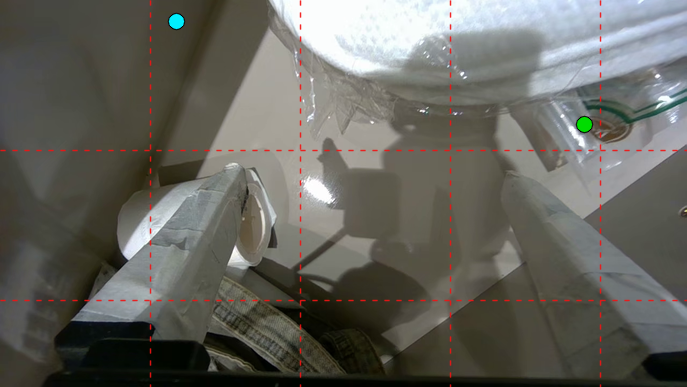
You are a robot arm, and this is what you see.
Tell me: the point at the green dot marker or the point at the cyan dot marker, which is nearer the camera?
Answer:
Out of the point at the green dot marker and the point at the cyan dot marker, closest to the camera is the point at the green dot marker.
